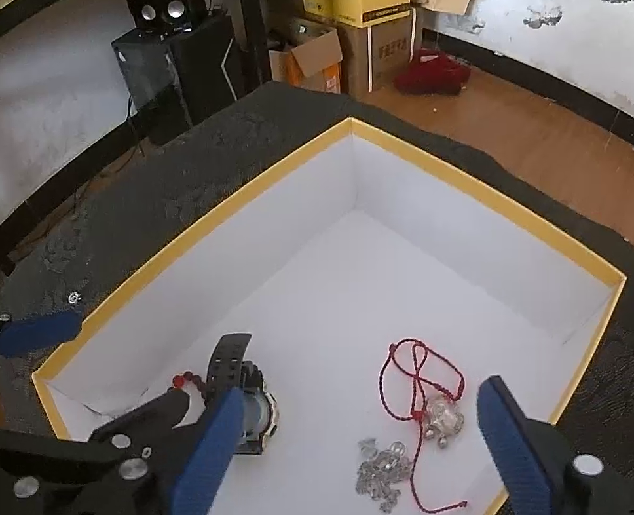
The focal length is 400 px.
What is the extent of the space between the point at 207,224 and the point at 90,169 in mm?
1215

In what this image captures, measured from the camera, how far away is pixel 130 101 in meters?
1.19

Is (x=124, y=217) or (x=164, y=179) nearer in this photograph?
(x=124, y=217)

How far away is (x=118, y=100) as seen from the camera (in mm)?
1162

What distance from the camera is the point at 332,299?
332 millimetres

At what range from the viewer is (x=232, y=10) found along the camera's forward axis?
3.129 feet

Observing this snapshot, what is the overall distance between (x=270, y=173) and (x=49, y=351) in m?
0.29

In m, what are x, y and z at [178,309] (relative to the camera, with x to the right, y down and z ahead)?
(-0.104, 0.037, 0.287)

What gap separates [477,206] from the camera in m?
0.26

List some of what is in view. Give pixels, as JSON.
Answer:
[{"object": "silver chain", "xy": [384, 469]}]

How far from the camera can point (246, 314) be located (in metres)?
0.33

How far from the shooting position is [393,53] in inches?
49.84

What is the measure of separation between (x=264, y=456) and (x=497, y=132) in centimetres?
122.5

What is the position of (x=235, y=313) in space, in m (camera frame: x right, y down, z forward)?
(-0.069, 0.046, 0.334)

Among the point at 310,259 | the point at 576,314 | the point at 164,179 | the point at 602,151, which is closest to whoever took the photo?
the point at 576,314

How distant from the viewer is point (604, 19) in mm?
900

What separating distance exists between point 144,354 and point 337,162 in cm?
21.7

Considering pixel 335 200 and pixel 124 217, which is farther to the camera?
pixel 124 217
